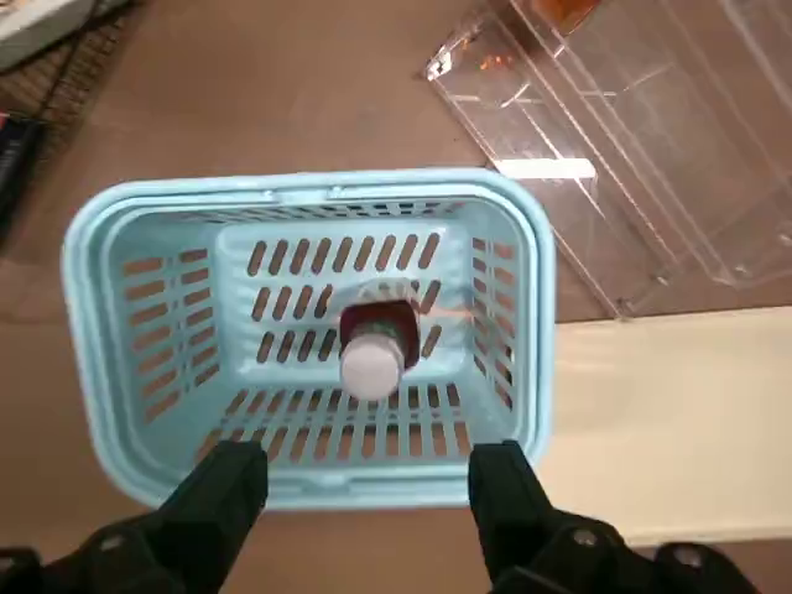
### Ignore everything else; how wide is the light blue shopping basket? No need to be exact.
13 inches

